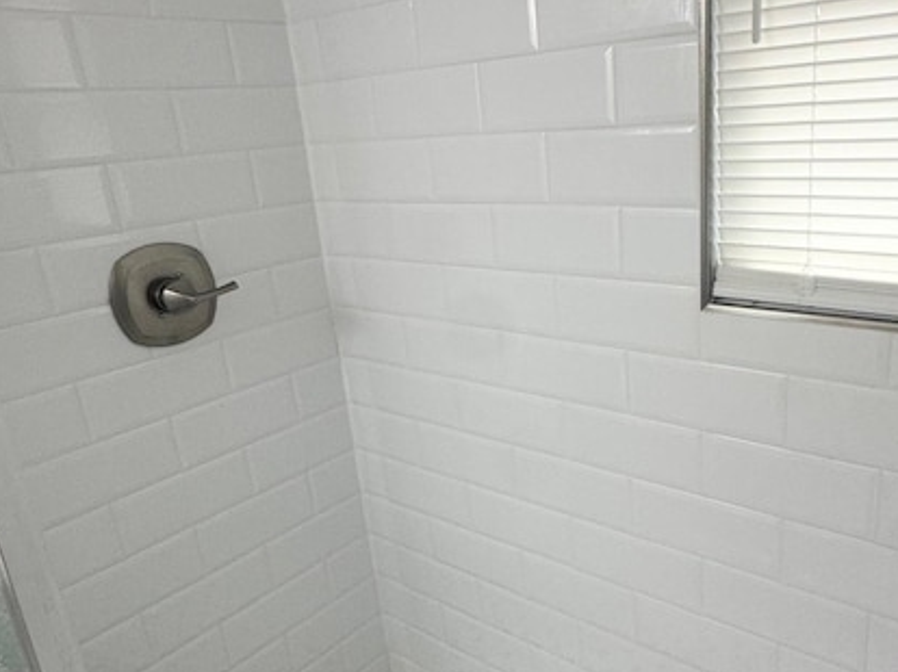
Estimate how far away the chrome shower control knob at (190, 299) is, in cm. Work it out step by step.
Edge pixels: (150, 290), (238, 290)
Real size: about 15.2 cm
Apparent size = 238 - 150 = 88 px
Focal length: about 750 px
Distance from the camera = focal length * real size / apparent size = 750 * 15.2 / 88 = 129.5 cm
